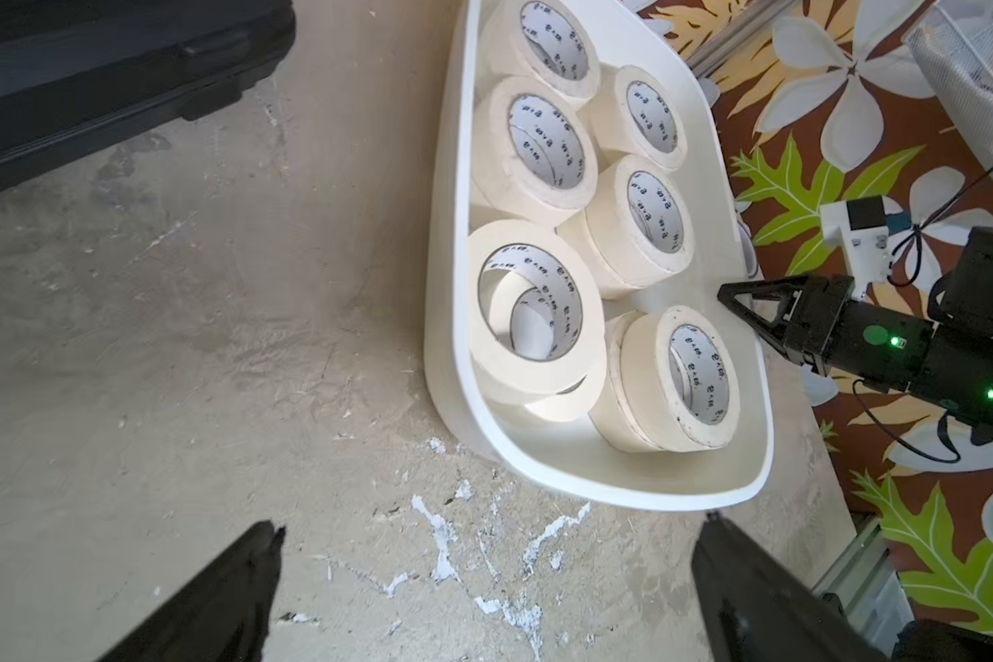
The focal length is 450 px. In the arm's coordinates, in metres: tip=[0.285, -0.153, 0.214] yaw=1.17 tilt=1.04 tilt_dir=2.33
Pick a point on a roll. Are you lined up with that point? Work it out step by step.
Roll: at (526, 54)
Spot straight below the gripper: (293, 531)
Error right in the picture ~ 0.106 m
Error up in the picture ~ 0.337 m
Picture right, in the arm's axes = (cos(yaw), sin(yaw)) = (cos(1.17), sin(1.17)) = (0.390, 0.921)
Picture up, in the arm's axes = (-sin(yaw), cos(yaw)) = (-0.921, 0.390)
Move = error right * picture right + error up * picture up = 0.106 * (0.390, 0.921) + 0.337 * (-0.921, 0.390) = (-0.269, 0.229) m
Goal = tip + move = (0.285, -0.153) + (-0.269, 0.229) = (0.016, 0.076) m
Length of the move = sqrt((-0.269)**2 + 0.229**2) = 0.353 m
Lined up (within 0.02 m)? 0.353 >= 0.02, so no
